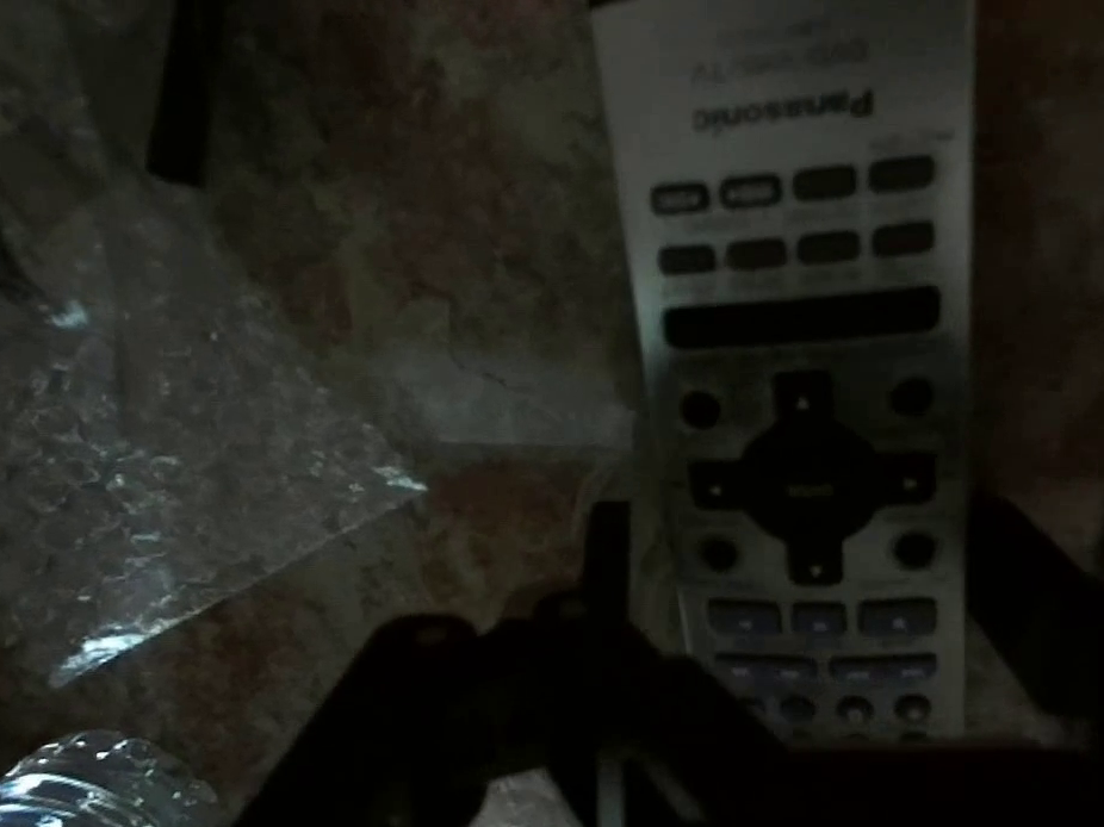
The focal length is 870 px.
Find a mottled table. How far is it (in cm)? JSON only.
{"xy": [475, 154], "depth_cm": 16.3}
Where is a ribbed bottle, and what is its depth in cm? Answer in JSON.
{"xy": [104, 791], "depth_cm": 23.4}
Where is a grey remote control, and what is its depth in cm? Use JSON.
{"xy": [801, 279], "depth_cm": 13.2}
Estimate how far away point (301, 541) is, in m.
0.207
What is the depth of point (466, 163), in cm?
16.4
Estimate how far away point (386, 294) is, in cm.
17.7
